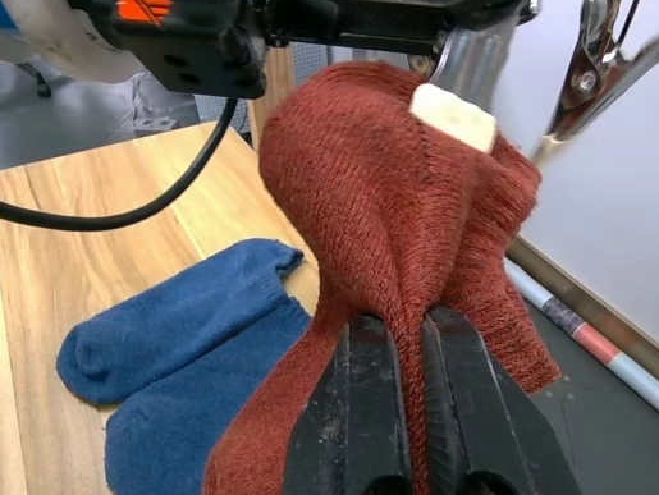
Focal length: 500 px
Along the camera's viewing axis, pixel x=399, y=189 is 4.0 inches out.
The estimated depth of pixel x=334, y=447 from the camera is 2.5 inches.
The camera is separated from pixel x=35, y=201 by 19.1 inches.
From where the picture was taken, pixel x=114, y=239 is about 17.2 inches away.
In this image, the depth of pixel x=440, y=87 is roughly 4.7 inches.
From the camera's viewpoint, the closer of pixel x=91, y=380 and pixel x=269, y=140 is pixel x=269, y=140.
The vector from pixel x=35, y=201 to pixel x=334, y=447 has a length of 20.0 inches.
